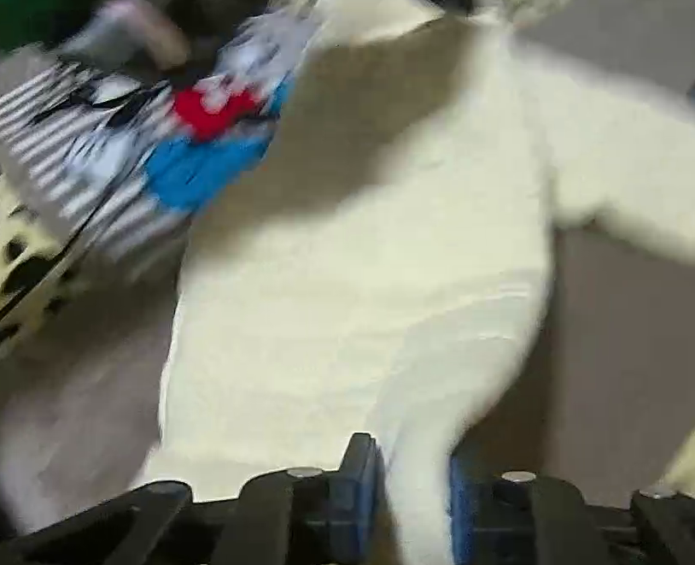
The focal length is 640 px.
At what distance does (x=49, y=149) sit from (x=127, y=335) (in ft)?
0.737

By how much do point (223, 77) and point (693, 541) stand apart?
500mm

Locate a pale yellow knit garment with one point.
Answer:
(408,266)

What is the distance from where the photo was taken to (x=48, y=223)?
38.4 cm

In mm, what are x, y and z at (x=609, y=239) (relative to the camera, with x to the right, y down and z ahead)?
(145, -24, 331)

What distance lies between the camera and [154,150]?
0.429 metres

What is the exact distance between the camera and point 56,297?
1.109 feet

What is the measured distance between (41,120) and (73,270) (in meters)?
0.212

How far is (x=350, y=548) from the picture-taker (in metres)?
0.091

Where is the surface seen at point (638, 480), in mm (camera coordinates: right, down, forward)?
(116, 80, 229)

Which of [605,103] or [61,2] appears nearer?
[61,2]

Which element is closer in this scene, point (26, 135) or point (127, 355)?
point (127, 355)

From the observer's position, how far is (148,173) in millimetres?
411

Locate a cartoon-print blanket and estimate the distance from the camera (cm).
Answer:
[656,369], 26.7 cm

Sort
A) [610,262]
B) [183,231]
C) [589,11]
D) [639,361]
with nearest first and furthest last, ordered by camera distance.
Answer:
[639,361] → [610,262] → [183,231] → [589,11]

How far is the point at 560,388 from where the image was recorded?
0.266 metres

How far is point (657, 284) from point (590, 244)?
1.73 inches

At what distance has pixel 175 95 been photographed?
0.485m

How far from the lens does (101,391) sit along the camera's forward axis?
0.289 metres
